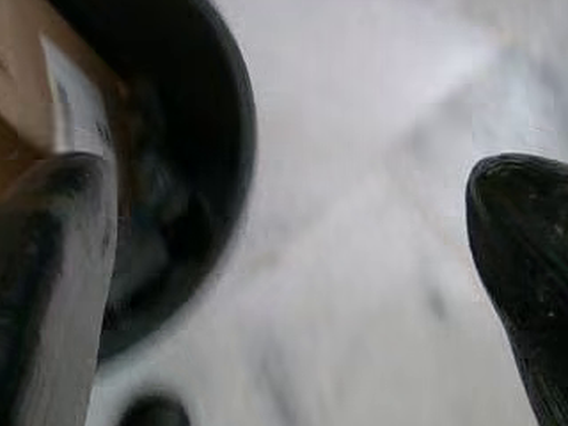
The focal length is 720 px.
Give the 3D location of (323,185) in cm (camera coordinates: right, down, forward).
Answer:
(3.5, -2.7, 69.2)

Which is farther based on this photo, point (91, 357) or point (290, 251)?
point (290, 251)

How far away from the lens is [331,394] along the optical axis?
0.685m

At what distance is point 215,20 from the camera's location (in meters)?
0.413

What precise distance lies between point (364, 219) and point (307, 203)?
56 mm

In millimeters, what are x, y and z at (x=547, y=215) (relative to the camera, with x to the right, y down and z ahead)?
(29, 0, 84)

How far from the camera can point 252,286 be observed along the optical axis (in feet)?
2.215

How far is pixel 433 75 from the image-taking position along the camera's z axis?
718 mm

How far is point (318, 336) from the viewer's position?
2.246 ft

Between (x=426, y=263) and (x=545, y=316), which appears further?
(x=426, y=263)

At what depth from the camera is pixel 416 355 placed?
70.2 cm

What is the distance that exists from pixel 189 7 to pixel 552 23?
0.450 meters

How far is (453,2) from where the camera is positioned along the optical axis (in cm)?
72.4

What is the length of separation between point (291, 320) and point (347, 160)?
0.515 feet

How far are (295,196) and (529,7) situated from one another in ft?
0.998

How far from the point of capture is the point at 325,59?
2.298 ft

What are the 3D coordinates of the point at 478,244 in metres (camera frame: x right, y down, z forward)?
(0.026, 0.004, 0.103)

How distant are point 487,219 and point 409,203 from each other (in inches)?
24.20

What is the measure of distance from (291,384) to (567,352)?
0.612m

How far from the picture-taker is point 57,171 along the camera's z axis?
0.084 metres

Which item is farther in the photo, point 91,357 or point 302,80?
point 302,80
